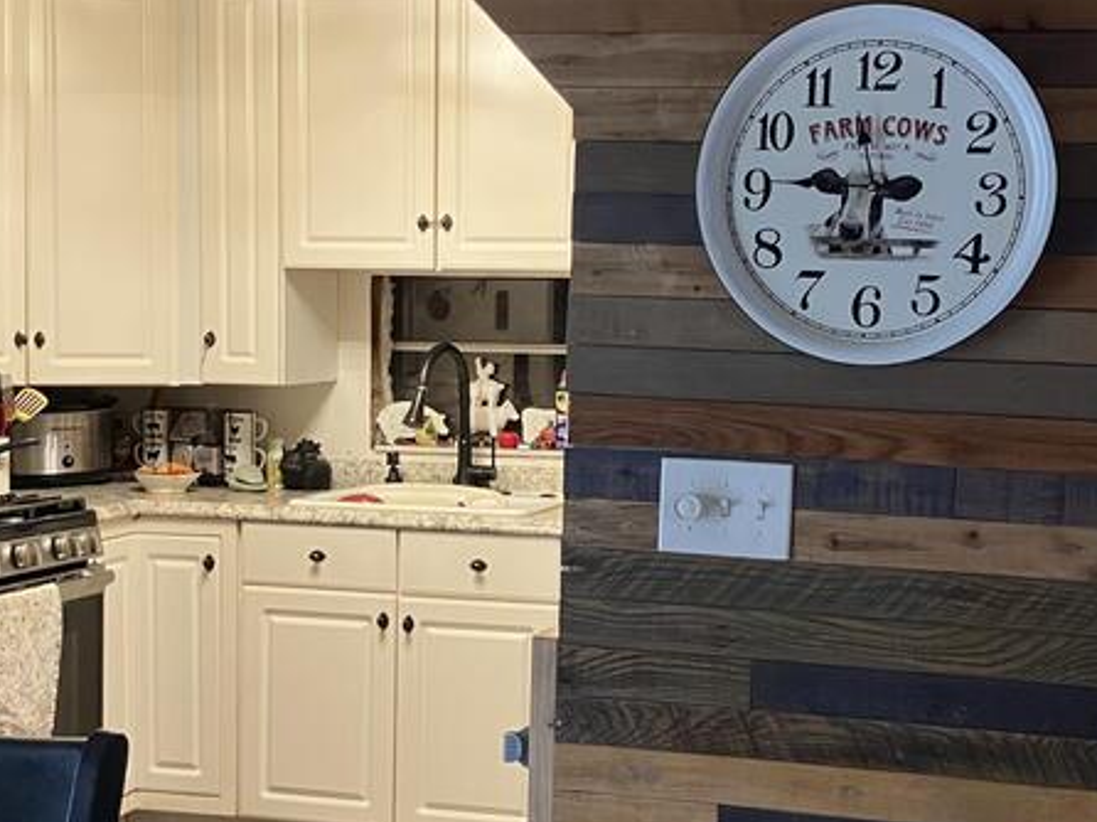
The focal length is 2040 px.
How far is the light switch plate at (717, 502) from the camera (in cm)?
257.0
